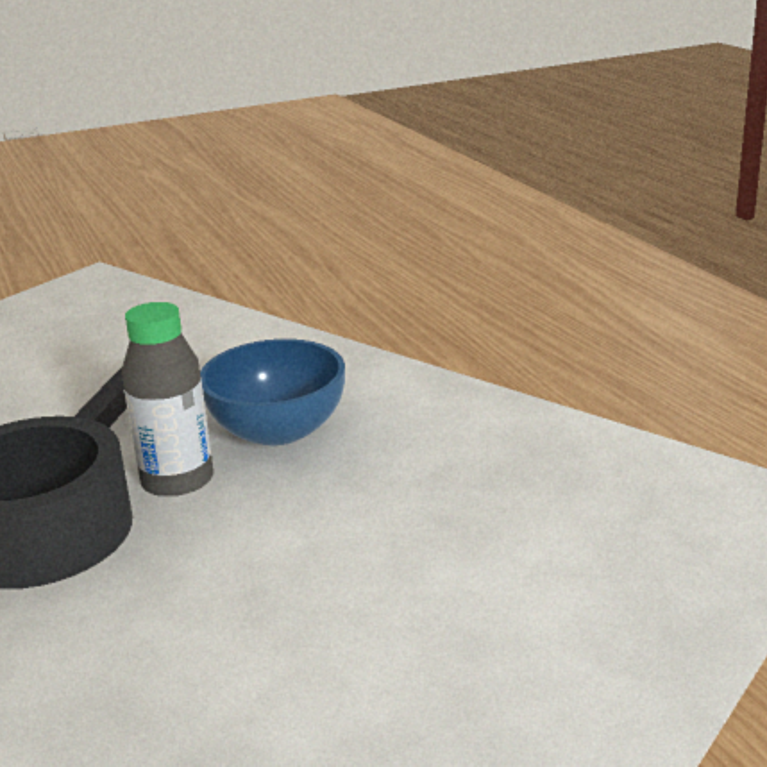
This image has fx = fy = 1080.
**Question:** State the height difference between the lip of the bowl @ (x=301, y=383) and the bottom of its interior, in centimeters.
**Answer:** Around 3.8 centimeters.

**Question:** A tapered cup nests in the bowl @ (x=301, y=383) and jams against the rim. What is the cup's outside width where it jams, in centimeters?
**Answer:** Around 8.5 centimeters.

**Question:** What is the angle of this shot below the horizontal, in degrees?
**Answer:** Around 28°.

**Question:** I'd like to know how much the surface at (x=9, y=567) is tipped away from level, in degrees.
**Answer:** Around 90°.

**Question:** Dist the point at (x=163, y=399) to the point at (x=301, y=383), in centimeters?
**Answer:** Around 13.2 centimeters.

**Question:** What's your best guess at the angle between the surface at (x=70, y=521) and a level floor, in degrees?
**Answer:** Around 90°.

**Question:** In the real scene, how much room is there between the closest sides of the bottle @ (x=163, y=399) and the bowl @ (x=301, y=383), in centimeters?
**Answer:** Around 0.8 centimeters.

